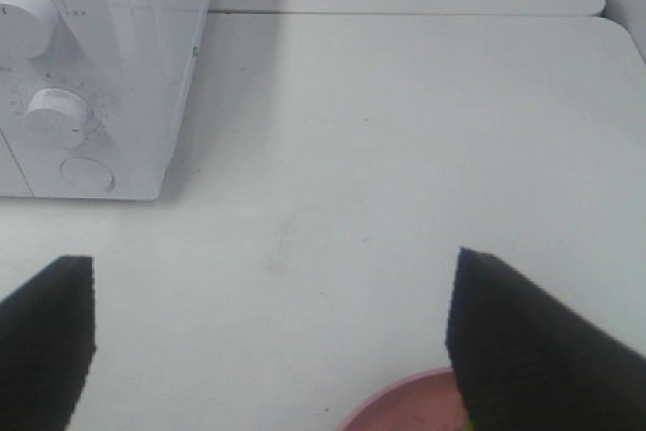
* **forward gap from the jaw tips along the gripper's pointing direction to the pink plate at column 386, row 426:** 17.2 cm
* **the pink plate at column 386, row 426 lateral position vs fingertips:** right by 6.7 cm
